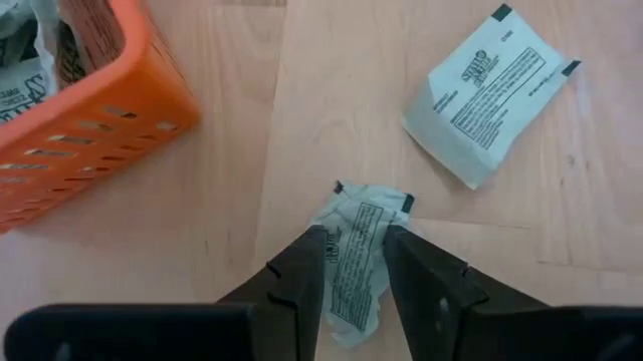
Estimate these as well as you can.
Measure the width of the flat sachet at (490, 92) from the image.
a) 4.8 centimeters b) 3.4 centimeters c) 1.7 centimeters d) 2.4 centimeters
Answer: b
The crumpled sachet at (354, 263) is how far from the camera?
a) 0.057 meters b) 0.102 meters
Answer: b
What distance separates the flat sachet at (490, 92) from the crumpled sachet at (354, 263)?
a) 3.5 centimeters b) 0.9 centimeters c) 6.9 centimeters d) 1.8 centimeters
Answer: c
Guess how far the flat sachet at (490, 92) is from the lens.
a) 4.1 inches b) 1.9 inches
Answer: a
